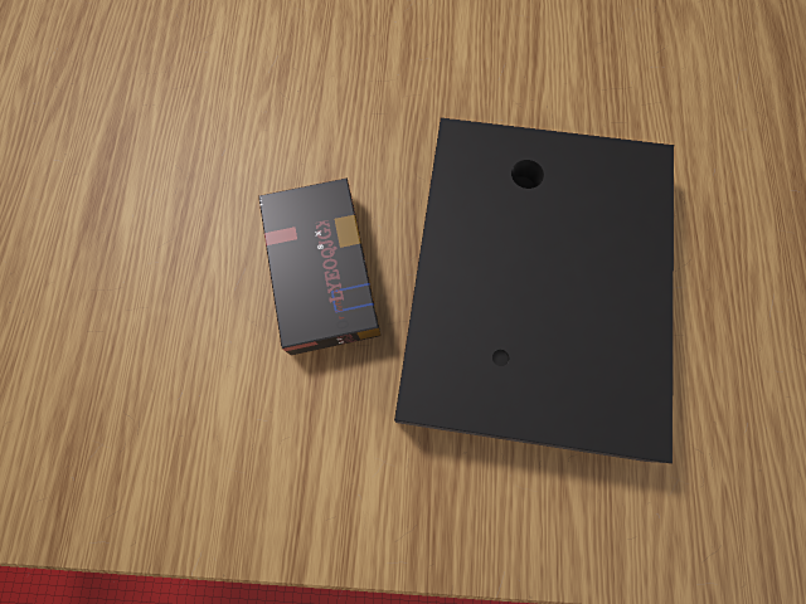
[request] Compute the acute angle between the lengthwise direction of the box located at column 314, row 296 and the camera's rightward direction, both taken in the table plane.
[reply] 78°
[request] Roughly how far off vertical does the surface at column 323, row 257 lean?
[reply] 90°
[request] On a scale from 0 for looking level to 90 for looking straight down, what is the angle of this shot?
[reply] 74°
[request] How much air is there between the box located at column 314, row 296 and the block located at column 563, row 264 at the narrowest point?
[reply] 0.7 inches
